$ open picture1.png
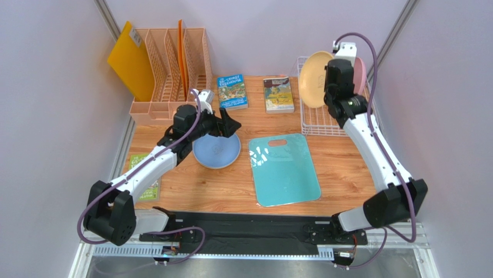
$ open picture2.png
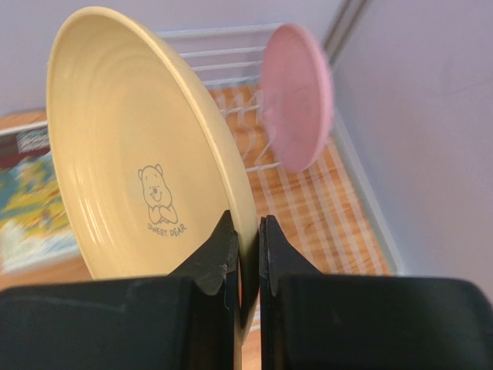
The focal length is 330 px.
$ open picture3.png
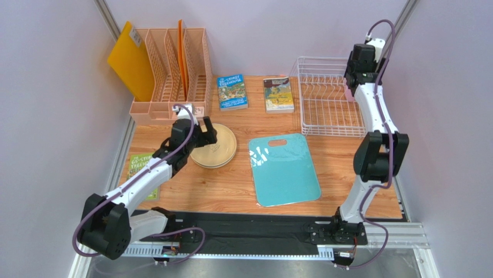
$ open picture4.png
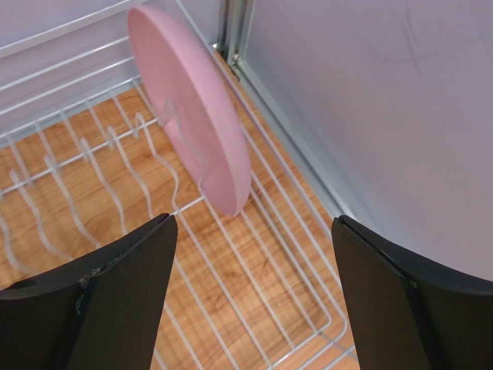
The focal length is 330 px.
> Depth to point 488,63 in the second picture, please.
roughly 0.35 metres
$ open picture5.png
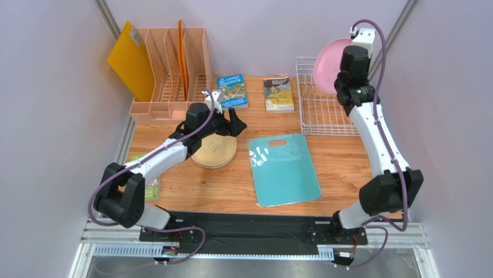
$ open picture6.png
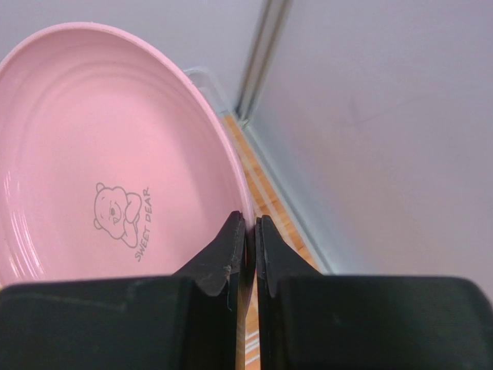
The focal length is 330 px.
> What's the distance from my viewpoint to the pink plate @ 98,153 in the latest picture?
roughly 0.20 metres
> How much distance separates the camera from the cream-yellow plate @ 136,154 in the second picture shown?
roughly 0.21 metres
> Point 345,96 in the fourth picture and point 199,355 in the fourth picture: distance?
roughly 0.31 metres
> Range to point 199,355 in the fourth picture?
roughly 0.35 metres
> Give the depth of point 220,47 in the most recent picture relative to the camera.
roughly 0.51 metres
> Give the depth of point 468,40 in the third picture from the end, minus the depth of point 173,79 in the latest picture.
0.07 metres
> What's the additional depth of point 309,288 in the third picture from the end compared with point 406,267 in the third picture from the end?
roughly 0.30 metres
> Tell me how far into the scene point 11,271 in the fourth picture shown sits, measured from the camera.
roughly 0.35 metres
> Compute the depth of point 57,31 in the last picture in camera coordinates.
roughly 0.16 metres
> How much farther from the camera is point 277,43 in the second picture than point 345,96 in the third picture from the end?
0.12 metres
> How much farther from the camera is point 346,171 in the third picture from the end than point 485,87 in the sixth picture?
0.12 metres
